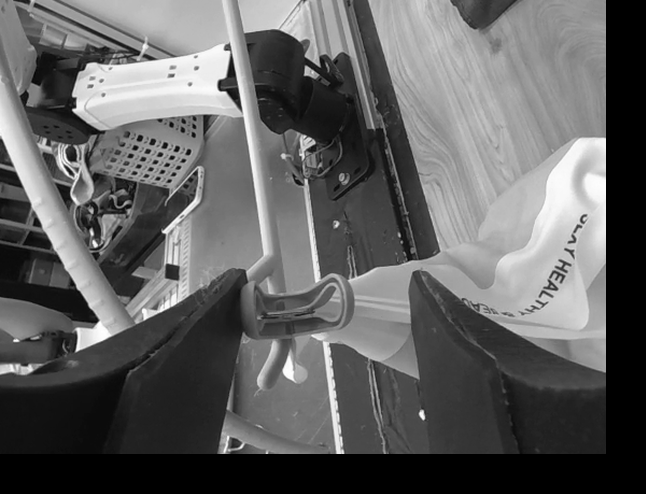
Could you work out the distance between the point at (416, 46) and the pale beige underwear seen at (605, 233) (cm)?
34.3 cm
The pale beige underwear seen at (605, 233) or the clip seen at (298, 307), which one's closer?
The clip
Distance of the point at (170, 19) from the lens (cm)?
77.4 cm
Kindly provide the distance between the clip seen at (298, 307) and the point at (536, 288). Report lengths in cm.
14.8 cm
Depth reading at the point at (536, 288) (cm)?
22.5 cm
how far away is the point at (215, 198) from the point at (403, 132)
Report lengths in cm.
43.0 cm
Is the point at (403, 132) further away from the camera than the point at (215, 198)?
No
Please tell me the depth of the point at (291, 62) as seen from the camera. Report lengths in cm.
46.9 cm
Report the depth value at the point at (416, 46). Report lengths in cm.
48.8 cm
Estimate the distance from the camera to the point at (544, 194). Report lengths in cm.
24.6 cm
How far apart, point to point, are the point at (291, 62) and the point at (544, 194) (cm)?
30.5 cm
